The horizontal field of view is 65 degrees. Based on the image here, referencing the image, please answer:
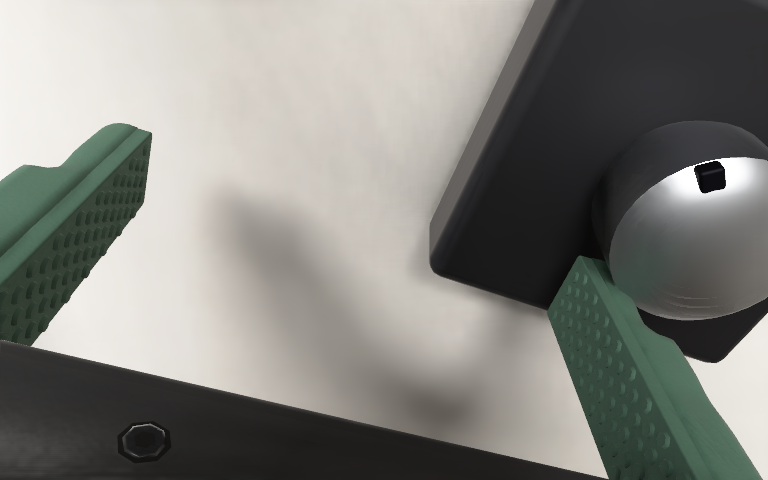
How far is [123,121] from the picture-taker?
18.4 cm

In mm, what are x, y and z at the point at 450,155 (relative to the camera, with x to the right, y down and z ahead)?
(20, -26, 184)

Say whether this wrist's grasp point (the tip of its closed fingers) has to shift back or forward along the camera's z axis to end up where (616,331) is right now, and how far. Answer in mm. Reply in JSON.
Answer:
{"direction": "back", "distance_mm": 23}

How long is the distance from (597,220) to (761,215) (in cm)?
3.5

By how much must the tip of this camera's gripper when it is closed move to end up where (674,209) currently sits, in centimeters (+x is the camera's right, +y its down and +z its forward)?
(6.5, -0.4, -2.7)

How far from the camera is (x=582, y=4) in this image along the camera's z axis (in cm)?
13.1

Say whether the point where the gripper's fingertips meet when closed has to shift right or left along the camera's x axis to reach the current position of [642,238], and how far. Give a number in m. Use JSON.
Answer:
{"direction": "right", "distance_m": 0.061}

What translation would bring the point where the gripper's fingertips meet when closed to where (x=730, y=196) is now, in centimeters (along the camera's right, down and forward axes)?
(7.5, -0.6, -3.1)

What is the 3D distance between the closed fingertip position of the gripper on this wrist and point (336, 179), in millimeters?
43

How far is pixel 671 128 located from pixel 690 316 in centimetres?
4.4

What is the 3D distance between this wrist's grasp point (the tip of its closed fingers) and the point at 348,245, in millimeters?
53

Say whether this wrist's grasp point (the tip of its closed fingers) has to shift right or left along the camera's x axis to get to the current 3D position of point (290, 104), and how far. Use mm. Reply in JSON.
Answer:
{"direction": "left", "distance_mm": 23}

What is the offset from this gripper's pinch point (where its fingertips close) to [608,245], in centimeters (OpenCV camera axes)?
(5.6, 0.4, -1.4)

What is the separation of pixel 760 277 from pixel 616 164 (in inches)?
1.56

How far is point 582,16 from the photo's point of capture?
0.434 ft

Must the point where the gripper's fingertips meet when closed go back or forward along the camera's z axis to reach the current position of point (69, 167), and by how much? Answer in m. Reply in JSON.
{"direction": "back", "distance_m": 0.038}

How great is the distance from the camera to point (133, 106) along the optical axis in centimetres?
18.1

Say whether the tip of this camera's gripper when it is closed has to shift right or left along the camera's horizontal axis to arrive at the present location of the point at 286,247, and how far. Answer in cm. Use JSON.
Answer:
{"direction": "left", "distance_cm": 2.9}

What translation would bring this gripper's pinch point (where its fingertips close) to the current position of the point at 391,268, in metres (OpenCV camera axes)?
(0.007, 0.013, 0.056)

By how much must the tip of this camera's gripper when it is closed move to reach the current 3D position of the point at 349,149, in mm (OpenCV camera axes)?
(-6, -25, 32)
